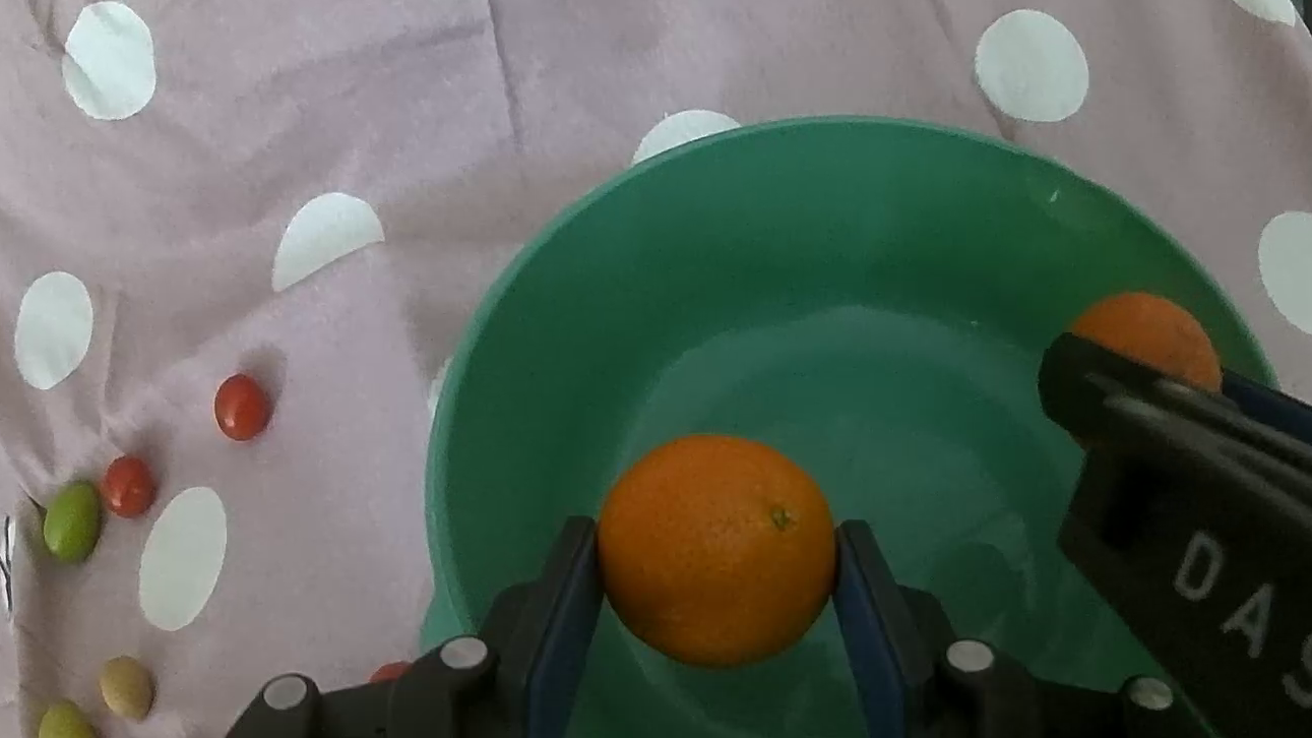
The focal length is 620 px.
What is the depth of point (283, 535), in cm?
19.4
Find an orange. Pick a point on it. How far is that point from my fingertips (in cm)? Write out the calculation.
Where the fingertips would meet: pixel (722, 542), depth ≈ 13.1 cm
Orange: pixel (713, 529), depth ≈ 9.9 cm
Ahead = object depth − fingertip depth = 9.9 − 13.1 = -3.2 cm
Right of the fingertips ≈ -0.1 cm
Down from the fingertips ≈ -1.1 cm
Straight-line distance = √(ahead² + right² + down²) = √((-3.2)² + (-0.1)² + (-1.1)²) = 3.4 cm
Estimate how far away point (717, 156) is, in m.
0.180
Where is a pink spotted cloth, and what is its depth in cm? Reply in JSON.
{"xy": [262, 93], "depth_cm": 22.1}
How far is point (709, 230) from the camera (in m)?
0.193
